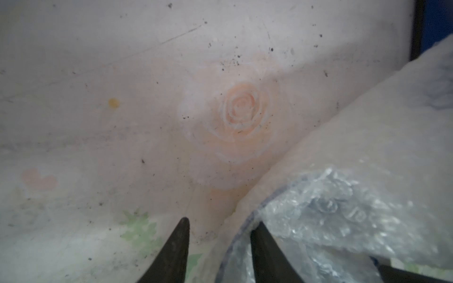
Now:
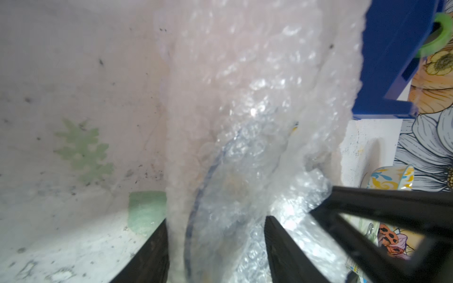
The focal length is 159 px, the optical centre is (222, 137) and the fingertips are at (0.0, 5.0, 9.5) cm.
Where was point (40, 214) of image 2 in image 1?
[117, 282]
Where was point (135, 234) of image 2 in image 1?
out of view
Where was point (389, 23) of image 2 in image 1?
out of view
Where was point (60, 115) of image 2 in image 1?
[121, 209]
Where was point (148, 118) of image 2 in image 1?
[184, 193]
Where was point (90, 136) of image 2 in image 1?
[143, 219]
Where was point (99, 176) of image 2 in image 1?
[152, 249]
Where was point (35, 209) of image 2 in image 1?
[113, 279]
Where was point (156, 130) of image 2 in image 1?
[191, 202]
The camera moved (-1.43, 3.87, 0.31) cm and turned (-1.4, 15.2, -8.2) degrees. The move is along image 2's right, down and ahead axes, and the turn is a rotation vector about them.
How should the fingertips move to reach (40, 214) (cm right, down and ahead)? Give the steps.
Same point in image 1: (117, 282)
Lens distortion: small, but non-square pixels can throw off triangulation
Depth ≈ 7.9 cm
Right of the camera ≈ -9.1 cm
Down from the camera ≈ 3.6 cm
Offset = (right, down, depth) - fingertips = (-9.1, 3.6, 7.9) - (0.0, 5.0, 9.5) = (-9.1, -1.4, -1.6) cm
Between the fingers? no
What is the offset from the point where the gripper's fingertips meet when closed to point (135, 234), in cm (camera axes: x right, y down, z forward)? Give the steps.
Same point in image 1: out of view, so can't triangulate
Depth ≈ 10.3 cm
Right of the camera ≈ -5.6 cm
Down from the camera ≈ 5.9 cm
Offset = (right, down, depth) - fingertips = (-5.6, 5.9, 10.3) - (0.0, 5.0, 9.5) = (-5.6, 0.9, 0.8) cm
Between the fingers? no
